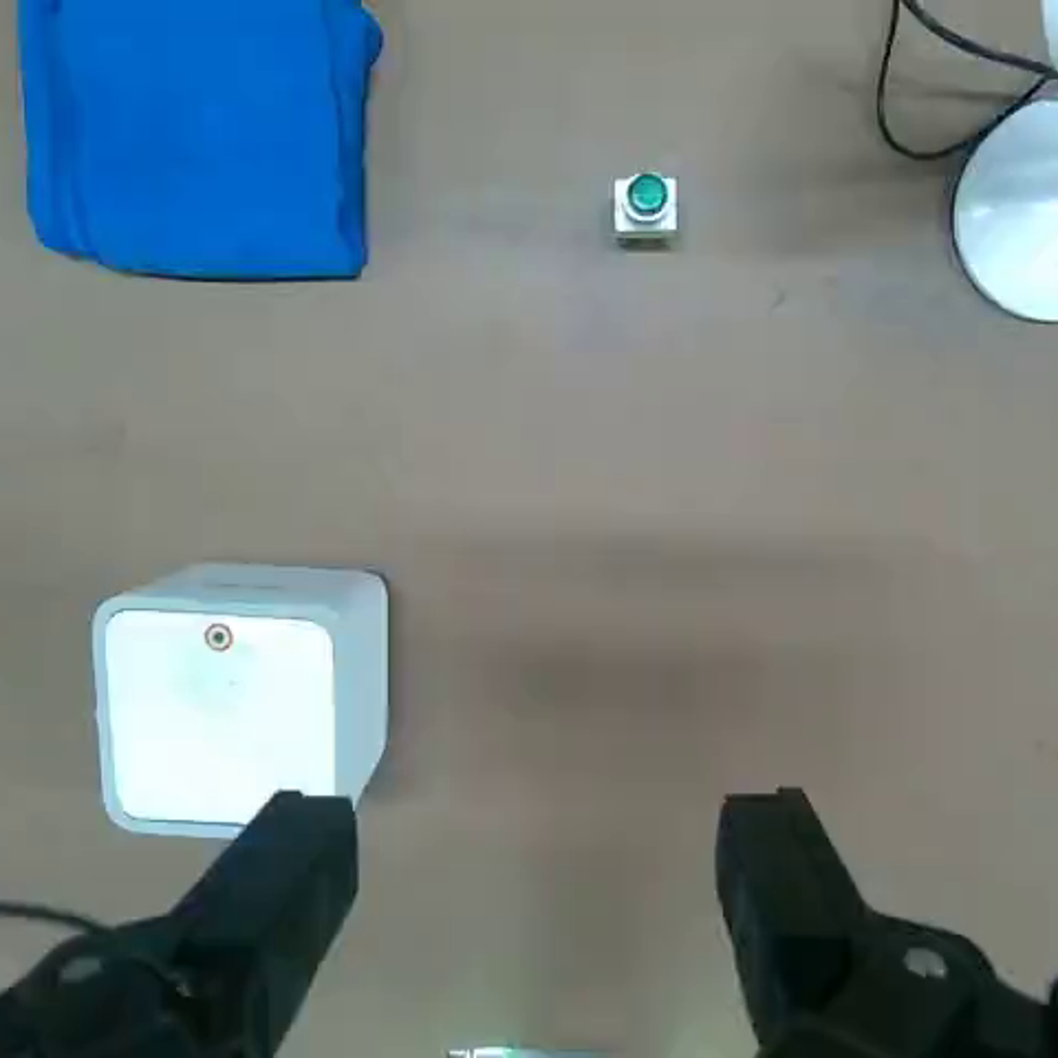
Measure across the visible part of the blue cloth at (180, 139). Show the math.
True span ≈ 20.7 cm
Endpoints: (27, 139), (362, 139)
Span in the image = 362 - 27 = 335 px
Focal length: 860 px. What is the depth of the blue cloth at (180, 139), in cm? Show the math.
Distance = focal length × true span / span in the image = 860 × 20.7 / 335 = 53.1 cm
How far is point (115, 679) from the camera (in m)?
0.489
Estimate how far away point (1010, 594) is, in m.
0.601
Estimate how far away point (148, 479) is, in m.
0.590
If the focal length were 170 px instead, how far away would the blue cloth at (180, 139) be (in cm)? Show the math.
Distance = focal length × true span / span in the image = 170 × 20.7 / 335 = 10.5 cm
